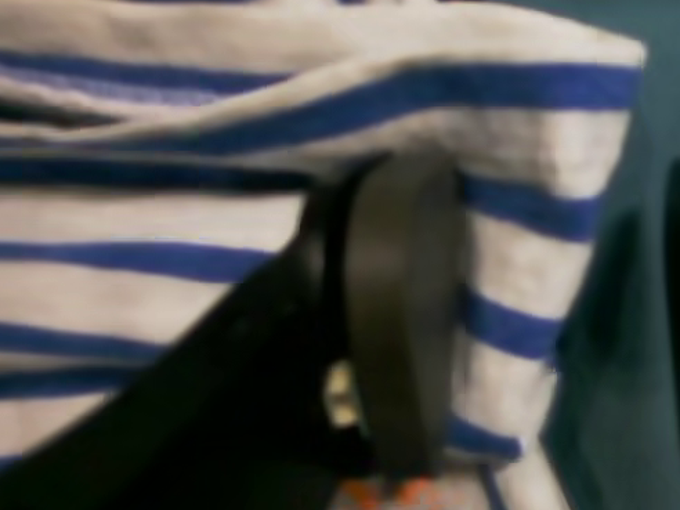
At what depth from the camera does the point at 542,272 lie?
9.9 cm

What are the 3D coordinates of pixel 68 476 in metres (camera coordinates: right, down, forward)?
(-0.021, 0.018, 0.070)

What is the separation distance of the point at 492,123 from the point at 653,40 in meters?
0.041

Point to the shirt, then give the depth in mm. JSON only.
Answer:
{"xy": [14, 209], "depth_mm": 137}

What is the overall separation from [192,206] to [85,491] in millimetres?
64

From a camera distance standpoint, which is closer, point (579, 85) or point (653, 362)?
point (579, 85)

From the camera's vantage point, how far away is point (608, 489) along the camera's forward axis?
0.445ft

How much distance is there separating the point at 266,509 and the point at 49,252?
0.218 feet

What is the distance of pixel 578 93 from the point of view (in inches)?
3.49

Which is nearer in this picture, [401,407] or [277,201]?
[401,407]

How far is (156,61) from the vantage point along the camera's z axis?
0.386 ft

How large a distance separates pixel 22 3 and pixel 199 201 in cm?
3.5

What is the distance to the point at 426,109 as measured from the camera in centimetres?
10.0

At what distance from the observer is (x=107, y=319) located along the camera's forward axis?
0.425 feet

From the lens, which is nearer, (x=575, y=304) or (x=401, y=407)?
(x=401, y=407)

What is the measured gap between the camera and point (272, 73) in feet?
0.365

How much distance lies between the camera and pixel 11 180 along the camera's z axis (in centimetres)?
13.7

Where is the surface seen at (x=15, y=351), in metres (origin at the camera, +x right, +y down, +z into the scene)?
(-0.047, 0.015, 0.135)
